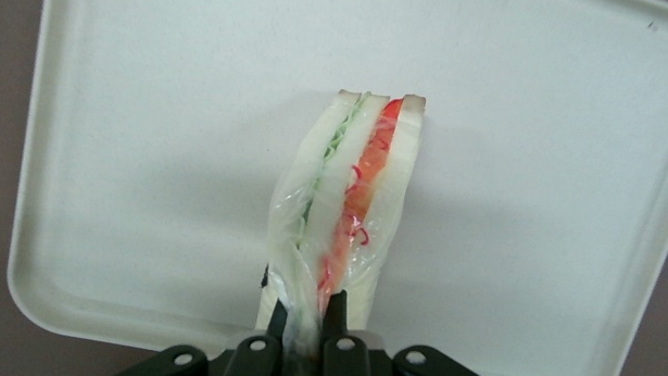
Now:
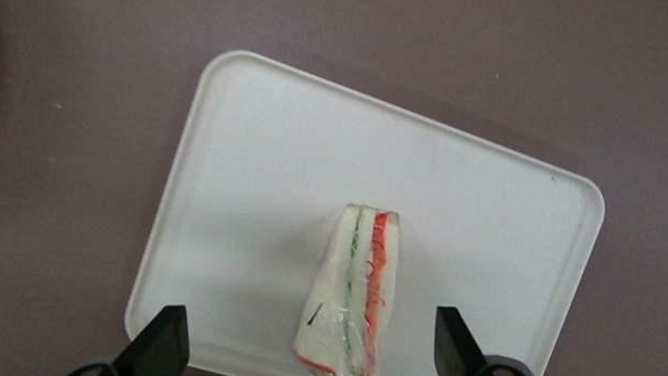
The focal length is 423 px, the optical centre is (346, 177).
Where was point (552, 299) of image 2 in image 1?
[649, 213]
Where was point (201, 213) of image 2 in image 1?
[104, 116]
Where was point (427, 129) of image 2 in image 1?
out of view
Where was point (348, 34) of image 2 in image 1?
out of view
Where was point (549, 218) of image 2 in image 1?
[644, 90]
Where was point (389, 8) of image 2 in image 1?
out of view
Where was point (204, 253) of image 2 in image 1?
[119, 178]
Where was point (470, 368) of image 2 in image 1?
on the gripper
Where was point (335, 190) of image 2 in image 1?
[308, 66]
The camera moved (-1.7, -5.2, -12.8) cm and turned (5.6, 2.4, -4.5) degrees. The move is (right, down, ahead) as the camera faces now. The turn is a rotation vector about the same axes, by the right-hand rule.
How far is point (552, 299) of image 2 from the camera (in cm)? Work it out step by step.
In image 1: (649, 213)
Lens distortion: small
With the camera's turn undone = (649, 213) rotated by (-5.6, -2.4, 4.5) degrees = (622, 276)
Parallax in x = 622 - 552 = 70 px
Pixels from centre = 622 - 346 = 276 px
Depth = (focal length × move right - pixels from centre × move ahead) / parallax = (423 × (-1.7) - 276 × (-12.8)) / 70 = (-719.1 - (-3532.8)) / 70 = 2813.7 / 70 = 40.2 cm
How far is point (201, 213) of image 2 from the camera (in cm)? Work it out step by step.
In image 1: (104, 116)
Lens distortion: small
With the camera's turn undone = (104, 116) rotated by (-5.6, -2.4, 4.5) degrees = (87, 137)
Parallax in x = 87 - 201 = -114 px
Pixels from centre = 87 - 346 = -259 px
Depth = (focal length × move right - pixels from centre × move ahead) / parallax = (423 × (-1.7) - (-259) × (-12.8)) / (-114) = (-719.1 - 3315.2) / (-114) = -4034.3 / (-114) = 35.4 cm
